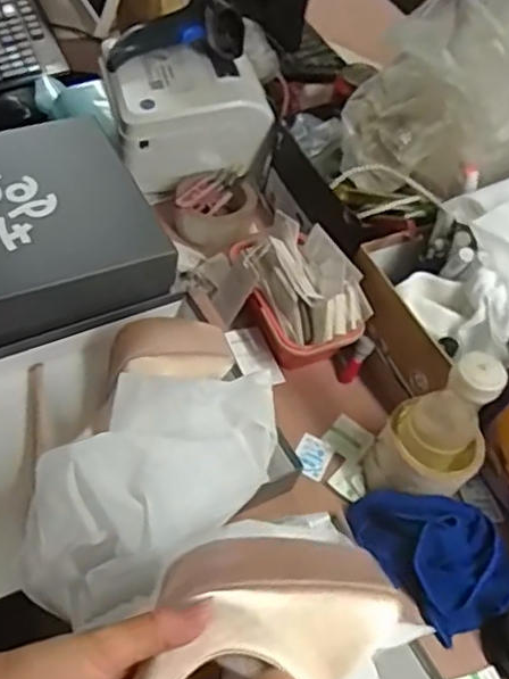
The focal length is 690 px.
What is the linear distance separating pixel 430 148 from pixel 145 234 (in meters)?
0.315

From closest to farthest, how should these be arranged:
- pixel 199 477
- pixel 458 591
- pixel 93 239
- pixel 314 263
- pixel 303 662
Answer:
1. pixel 303 662
2. pixel 199 477
3. pixel 458 591
4. pixel 93 239
5. pixel 314 263

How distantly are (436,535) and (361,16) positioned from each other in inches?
32.74

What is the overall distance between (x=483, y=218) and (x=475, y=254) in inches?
1.31

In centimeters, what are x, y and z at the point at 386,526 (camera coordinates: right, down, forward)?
(11.9, 17.5, 64.0)

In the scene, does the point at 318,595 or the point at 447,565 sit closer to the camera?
the point at 318,595

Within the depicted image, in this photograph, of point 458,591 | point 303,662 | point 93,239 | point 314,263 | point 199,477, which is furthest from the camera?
point 314,263

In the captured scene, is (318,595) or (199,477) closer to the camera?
(318,595)

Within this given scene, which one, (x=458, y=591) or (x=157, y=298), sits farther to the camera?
(x=157, y=298)

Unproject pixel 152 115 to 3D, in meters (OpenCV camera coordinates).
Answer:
(-0.123, -0.257, 0.816)

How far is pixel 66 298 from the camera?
662 mm

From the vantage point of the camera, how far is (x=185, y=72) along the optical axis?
88.0 cm

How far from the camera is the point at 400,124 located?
81.2cm

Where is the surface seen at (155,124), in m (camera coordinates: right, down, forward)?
(-0.121, -0.247, 0.818)

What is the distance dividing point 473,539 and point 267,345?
28.9cm

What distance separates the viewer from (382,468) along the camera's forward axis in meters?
0.670

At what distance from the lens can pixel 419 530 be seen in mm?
628

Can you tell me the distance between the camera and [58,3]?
3.886ft

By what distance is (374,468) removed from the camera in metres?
0.682

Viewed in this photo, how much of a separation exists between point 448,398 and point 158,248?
1.008 feet

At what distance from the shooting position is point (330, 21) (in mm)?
1122

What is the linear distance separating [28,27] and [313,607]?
3.132 ft

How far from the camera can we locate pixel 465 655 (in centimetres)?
60.8
